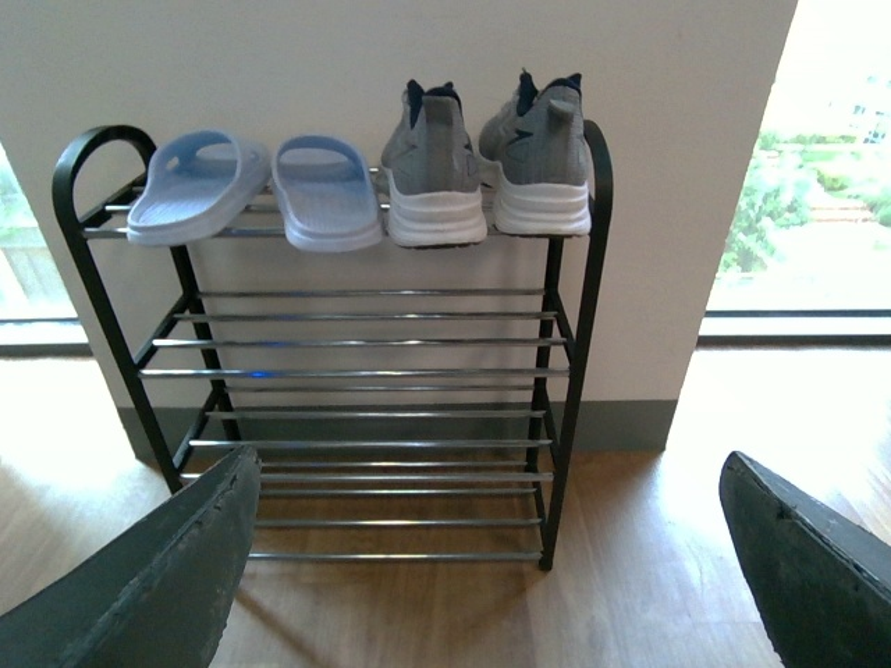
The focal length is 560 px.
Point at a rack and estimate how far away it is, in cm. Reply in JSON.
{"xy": [453, 479], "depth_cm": 81.1}
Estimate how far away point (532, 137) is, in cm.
45.5
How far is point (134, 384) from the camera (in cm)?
62.1
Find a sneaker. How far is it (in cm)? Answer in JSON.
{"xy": [428, 160], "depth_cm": 46.4}
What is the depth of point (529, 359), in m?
0.833
